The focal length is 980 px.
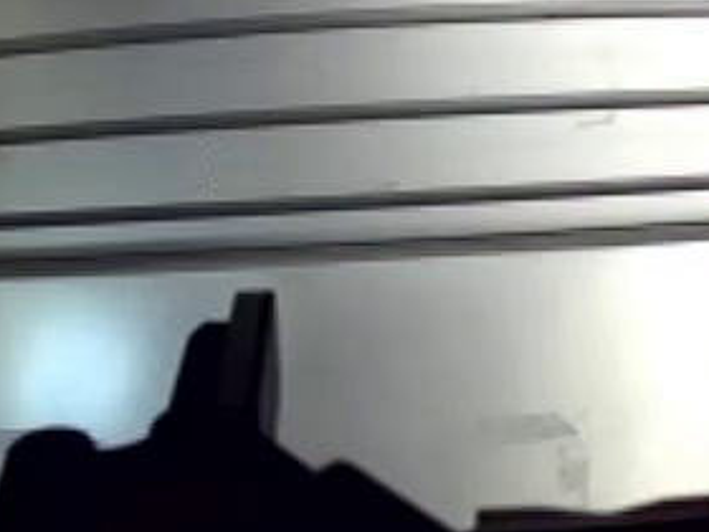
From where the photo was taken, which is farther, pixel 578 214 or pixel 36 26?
pixel 578 214

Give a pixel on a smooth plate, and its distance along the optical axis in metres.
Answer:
(543, 373), 0.567 metres

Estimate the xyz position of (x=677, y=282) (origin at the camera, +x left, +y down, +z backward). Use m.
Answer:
(-0.187, 0.011, -0.543)

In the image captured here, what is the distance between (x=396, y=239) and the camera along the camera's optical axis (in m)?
0.540

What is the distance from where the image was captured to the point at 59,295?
1.775ft

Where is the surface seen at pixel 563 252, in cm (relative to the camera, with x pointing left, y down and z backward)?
(-11.6, -0.7, -53.6)

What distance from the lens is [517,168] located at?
523mm

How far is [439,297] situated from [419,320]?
0.059 ft

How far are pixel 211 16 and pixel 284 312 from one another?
17.0cm

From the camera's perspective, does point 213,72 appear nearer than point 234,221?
Yes

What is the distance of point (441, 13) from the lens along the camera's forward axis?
0.494 meters

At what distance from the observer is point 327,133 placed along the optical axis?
1.688ft

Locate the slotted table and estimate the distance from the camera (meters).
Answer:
(441, 54), 0.497 meters

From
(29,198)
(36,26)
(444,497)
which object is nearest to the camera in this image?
(36,26)

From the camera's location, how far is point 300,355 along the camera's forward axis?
56.5cm

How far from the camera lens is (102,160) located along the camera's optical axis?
20.44 inches

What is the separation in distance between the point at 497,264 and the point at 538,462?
0.459 ft

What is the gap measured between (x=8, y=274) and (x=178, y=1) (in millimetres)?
187

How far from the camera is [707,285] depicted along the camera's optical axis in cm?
54.4
